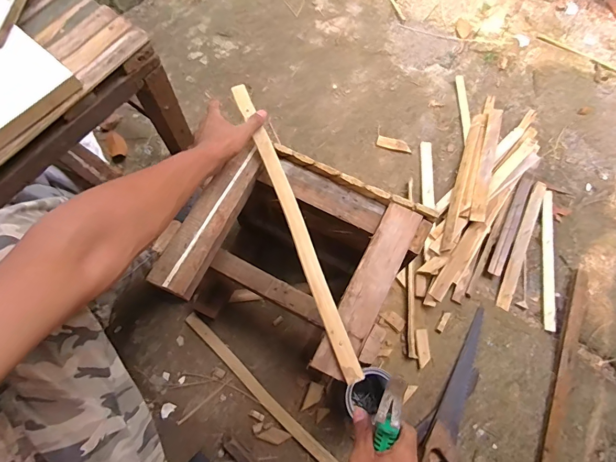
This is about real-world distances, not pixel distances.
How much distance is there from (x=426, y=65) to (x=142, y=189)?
3.570ft

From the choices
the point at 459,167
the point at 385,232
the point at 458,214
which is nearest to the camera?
the point at 385,232

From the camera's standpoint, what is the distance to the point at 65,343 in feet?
1.341

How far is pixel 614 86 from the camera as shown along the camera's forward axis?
3.914 feet

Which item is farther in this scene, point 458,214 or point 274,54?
point 274,54

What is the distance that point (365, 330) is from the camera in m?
0.539

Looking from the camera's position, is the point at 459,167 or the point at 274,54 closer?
the point at 459,167

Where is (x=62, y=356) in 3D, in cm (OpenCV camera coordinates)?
(-26.6, 13.6, 40.2)

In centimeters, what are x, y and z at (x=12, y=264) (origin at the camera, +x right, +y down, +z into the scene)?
(-22.4, 2.5, 28.1)

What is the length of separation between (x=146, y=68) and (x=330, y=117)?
62.2cm

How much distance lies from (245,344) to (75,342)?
1.529ft

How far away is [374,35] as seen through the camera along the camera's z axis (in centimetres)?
121.6

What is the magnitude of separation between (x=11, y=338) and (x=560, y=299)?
1098 mm

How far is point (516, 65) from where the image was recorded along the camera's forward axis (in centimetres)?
119.0

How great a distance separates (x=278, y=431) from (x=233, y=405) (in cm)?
11.3

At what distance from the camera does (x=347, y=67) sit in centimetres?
115.7

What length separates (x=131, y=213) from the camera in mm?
365

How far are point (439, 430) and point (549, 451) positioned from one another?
0.821ft

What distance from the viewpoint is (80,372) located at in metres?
0.426

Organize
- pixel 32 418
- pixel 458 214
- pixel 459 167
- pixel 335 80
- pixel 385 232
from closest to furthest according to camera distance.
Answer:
pixel 32 418, pixel 385 232, pixel 458 214, pixel 459 167, pixel 335 80

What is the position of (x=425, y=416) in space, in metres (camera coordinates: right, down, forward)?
(0.260, 0.411, 0.824)

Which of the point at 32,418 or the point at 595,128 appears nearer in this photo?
the point at 32,418

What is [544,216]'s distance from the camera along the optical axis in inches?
40.15
